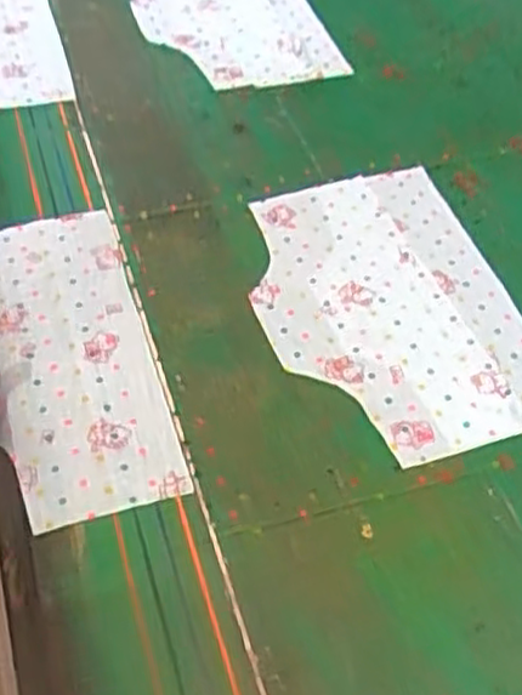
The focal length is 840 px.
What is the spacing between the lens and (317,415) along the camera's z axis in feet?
2.205

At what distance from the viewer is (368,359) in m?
0.710

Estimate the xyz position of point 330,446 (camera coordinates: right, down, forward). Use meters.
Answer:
(0.054, 0.078, 0.651)

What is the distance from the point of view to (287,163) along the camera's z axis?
0.880 m

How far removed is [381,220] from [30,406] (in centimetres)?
38.4

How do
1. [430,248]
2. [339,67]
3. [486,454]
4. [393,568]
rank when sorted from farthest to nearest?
[339,67]
[430,248]
[486,454]
[393,568]

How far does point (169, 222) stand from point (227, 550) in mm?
354

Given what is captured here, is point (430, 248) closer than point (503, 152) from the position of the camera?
Yes

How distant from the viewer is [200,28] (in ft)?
3.551

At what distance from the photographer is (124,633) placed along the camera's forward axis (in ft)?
1.822

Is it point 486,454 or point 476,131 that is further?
point 476,131

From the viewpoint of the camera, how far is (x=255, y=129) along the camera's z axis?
0.932m

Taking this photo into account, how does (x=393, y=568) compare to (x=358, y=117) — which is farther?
(x=358, y=117)

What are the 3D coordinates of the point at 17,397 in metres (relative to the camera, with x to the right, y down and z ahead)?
(-0.196, 0.040, 0.680)

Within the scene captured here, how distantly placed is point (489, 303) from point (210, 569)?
361 mm

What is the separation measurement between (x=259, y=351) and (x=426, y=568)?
0.235m

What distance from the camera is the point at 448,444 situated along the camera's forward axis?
0.653 meters

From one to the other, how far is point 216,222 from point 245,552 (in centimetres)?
36.4

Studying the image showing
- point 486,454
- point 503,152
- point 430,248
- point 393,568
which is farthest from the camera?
point 503,152

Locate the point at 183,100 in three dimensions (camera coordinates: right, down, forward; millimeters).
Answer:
(-88, -281, 975)

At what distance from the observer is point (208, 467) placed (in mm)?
636

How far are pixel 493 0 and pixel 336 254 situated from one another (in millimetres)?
524

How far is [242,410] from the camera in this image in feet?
2.203
